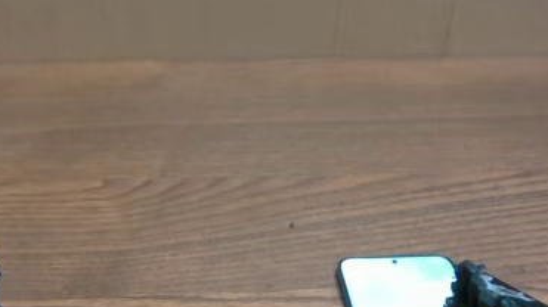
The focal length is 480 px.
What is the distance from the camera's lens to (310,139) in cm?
46.0

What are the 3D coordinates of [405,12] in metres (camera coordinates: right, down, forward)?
(0.163, -0.177, 0.607)

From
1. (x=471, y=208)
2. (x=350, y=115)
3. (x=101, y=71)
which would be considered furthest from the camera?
(x=101, y=71)

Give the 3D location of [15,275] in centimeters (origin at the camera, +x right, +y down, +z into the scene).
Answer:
(-16.9, 8.0, 30.4)

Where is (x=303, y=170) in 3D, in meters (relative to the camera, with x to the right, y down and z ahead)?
(0.024, 0.014, 0.418)

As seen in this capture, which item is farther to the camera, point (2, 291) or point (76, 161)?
point (76, 161)

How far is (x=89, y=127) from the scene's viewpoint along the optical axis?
1.505 feet

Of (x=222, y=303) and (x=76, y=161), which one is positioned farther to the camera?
(x=76, y=161)

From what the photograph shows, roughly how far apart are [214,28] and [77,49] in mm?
177

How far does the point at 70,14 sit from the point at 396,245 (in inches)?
18.09

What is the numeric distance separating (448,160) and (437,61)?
22.9 cm

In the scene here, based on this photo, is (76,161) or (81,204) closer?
(81,204)

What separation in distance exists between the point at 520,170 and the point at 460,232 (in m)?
0.111

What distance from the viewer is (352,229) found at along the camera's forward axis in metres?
0.361

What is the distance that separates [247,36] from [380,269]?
0.373 meters

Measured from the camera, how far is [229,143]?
17.64 inches

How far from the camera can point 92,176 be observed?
0.396 meters

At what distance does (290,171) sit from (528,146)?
22.7 centimetres

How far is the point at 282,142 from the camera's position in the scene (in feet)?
1.493

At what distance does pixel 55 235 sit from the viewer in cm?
33.6

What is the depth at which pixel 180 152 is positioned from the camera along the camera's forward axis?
0.432 meters

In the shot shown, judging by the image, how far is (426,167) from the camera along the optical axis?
43.1cm

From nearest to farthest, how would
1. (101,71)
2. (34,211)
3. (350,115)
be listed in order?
1. (34,211)
2. (350,115)
3. (101,71)
